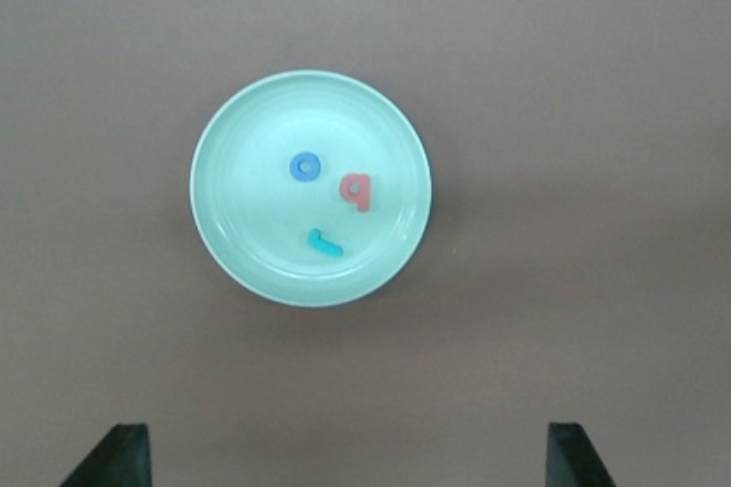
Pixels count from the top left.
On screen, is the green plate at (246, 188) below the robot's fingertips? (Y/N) N
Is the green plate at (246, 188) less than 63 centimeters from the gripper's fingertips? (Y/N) Y
